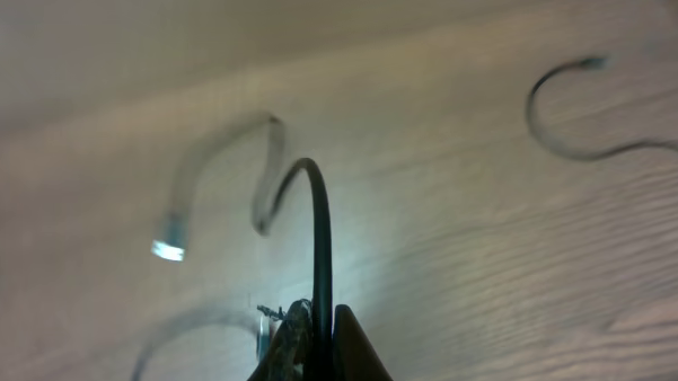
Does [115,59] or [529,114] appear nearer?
[115,59]

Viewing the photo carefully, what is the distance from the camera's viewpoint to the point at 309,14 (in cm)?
40.2

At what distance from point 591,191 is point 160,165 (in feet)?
1.507

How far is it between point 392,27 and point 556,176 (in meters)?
0.256

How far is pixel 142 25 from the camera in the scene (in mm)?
352

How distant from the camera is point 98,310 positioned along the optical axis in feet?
1.144

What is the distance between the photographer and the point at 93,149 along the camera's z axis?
40.4 centimetres

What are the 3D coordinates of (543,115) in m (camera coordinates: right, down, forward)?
(0.228, -0.084, 0.411)

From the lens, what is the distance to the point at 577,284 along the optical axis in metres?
0.353

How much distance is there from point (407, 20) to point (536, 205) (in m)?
0.265

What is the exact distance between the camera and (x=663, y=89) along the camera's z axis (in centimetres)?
42.0

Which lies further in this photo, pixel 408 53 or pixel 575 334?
pixel 408 53

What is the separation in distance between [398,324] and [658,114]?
1.213 ft

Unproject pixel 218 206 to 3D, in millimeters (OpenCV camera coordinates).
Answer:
(-127, 17, 381)

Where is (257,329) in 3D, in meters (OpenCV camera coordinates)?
(-0.077, 0.131, 0.343)

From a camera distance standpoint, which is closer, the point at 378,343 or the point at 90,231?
the point at 378,343

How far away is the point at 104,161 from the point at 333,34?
30.1cm

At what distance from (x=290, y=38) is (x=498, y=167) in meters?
0.274

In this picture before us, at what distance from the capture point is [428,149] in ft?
1.312

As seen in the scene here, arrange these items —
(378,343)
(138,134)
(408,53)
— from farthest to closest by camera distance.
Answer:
1. (408,53)
2. (138,134)
3. (378,343)

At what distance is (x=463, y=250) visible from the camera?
14.36 inches

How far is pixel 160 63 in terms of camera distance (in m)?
0.401

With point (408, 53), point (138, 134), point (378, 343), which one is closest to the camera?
point (378, 343)
